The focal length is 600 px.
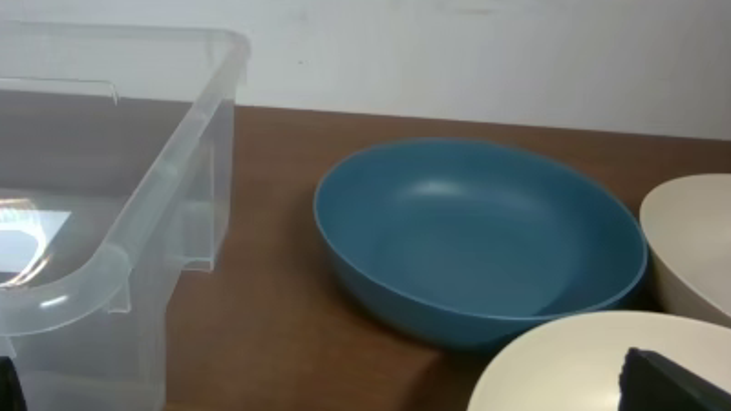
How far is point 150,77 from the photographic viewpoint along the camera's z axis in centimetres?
38.7

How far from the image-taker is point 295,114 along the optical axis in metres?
0.606

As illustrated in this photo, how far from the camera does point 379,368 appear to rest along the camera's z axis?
0.330 m

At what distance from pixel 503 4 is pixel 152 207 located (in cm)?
44.9

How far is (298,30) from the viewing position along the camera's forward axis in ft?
1.895

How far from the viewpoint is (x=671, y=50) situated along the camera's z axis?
0.575 meters

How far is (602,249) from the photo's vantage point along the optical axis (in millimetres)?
394

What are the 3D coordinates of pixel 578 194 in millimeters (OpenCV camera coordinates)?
(146, -8, 427)

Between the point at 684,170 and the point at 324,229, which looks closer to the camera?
the point at 324,229

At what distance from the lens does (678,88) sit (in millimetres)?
594

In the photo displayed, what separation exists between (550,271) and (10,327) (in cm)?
33.2

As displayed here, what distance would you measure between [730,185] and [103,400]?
1.427 feet

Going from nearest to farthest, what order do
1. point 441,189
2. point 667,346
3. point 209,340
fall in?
1. point 667,346
2. point 209,340
3. point 441,189

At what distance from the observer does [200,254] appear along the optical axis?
0.379 m

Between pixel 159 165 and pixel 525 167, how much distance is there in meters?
0.303

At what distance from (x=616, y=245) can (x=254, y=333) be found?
227mm

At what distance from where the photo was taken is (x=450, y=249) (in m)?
0.424

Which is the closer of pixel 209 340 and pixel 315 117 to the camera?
pixel 209 340

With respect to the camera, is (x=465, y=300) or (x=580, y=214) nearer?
(x=465, y=300)

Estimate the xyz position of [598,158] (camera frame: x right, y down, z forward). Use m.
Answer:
(0.214, -0.045, 0.569)

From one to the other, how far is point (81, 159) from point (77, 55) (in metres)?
0.081

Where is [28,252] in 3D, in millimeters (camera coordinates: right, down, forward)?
(-226, 32, 378)

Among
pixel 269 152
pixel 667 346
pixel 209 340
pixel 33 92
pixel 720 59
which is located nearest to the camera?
pixel 667 346
